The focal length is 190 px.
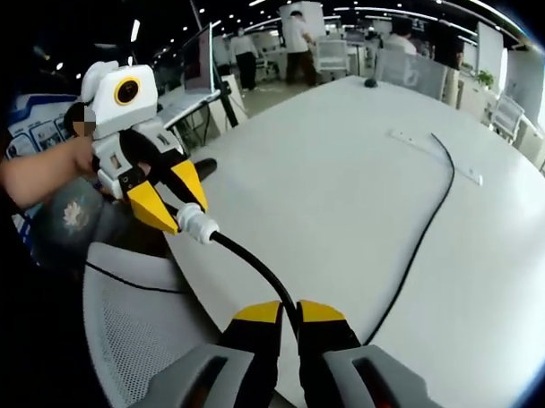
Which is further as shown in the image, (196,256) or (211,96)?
(211,96)

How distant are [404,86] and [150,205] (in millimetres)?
1279

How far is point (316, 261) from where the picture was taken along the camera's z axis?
26.5cm

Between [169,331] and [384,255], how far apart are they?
0.34 metres

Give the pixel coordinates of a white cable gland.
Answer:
(200,225)

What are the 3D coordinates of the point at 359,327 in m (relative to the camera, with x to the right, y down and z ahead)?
(0.110, 0.160, 0.188)

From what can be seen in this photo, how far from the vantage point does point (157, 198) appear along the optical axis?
0.12 m

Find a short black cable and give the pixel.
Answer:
[252, 264]

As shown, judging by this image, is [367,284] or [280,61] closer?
[367,284]

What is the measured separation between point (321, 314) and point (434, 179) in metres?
0.41

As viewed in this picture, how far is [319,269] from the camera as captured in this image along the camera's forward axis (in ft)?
0.84

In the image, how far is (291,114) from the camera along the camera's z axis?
60.0cm

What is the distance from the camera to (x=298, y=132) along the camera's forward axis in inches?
19.93

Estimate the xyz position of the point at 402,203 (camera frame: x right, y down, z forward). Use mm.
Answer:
(237, -3, 291)

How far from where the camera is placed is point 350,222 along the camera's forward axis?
0.29 m

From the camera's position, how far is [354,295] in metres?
0.22

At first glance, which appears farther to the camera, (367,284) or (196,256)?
(196,256)

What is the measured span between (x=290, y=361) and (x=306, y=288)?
10.7 centimetres

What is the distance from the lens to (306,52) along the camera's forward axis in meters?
2.53
